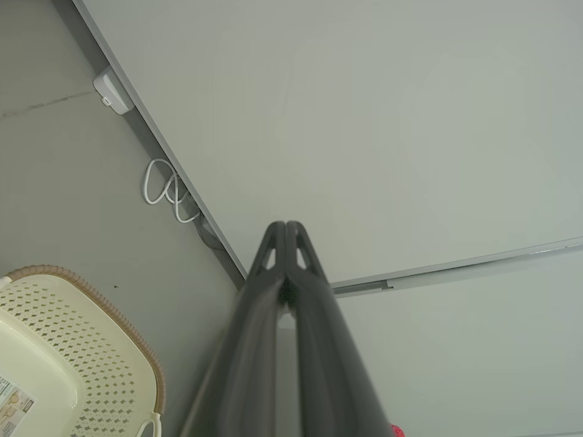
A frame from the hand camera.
Prompt: Depth of the point at (x=386, y=16) from the viewer?
Response: Approx. 52.8 cm

Prompt: How much farther away does the point at (x=249, y=199) sit than the point at (x=402, y=163)?
Response: Approx. 10.5 cm

Prompt: What's the camera depth reading for the point at (x=0, y=156)?
Response: Approx. 44.6 cm

Prompt: how about the point at (x=124, y=417), is it farther than 85 cm from the camera
Reply YES or NO.
Response: NO

Prompt: Where along the depth axis is the point at (x=515, y=329), counting from the camera?
Response: Approx. 93.0 cm

Prompt: I'd like the distance from the camera to the point at (x=36, y=322).
Response: Approx. 41.4 cm

Prompt: Distance, the point at (x=36, y=322) to the point at (x=402, y=163)?
Response: Approx. 73.4 cm

